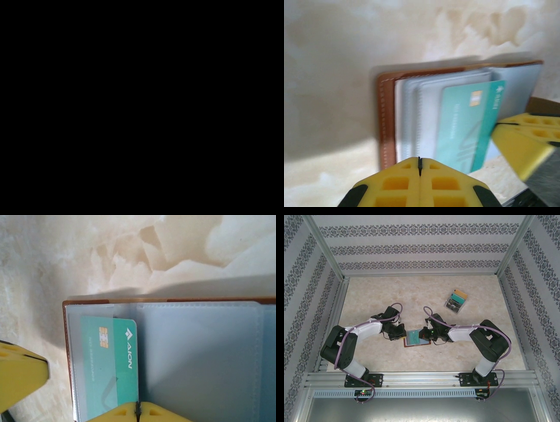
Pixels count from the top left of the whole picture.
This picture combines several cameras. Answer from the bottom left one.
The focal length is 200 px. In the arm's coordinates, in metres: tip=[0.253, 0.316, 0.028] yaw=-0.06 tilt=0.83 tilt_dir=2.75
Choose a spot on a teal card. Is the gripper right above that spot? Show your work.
Teal card: at (108, 365)
Spot straight below the gripper: (154, 404)
Gap right in the image ≈ -0.031 m
Gap up in the image ≈ 0.014 m
Image right, in the arm's axes = (cos(yaw), sin(yaw)) = (cos(-0.06), sin(-0.06)) = (0.998, -0.060)
Image up, in the arm's axes = (-sin(yaw), cos(yaw)) = (0.060, 0.998)
Move = gap right × image right + gap up × image up = -0.031 × (0.998, -0.060) + 0.014 × (0.060, 0.998) = (-0.030, 0.016) m
Goal = tip + move = (0.253, 0.316) + (-0.030, 0.016) = (0.223, 0.332) m
Distance to move = √((-0.030)² + 0.016²) = 0.034 m
Lined up (within 0.02 m)? 0.034 ≥ 0.02, so no
